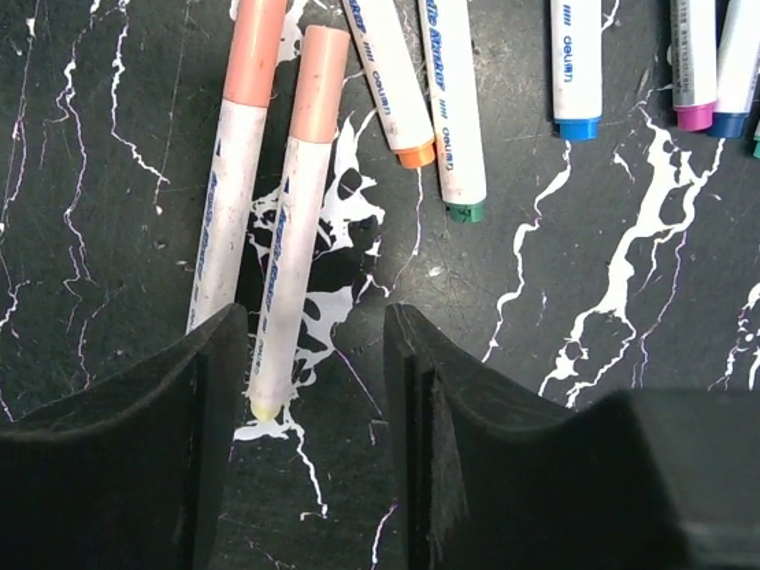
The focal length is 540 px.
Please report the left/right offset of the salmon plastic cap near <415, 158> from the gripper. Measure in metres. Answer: 0.029 metres to the right
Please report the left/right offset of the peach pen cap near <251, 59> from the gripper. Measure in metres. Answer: 0.016 metres to the left
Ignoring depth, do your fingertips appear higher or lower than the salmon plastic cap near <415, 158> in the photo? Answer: lower
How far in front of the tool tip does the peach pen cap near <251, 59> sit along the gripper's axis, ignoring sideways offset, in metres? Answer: about 0.047 metres
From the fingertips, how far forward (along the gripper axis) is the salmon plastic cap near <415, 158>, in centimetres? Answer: about 3.6 centimetres
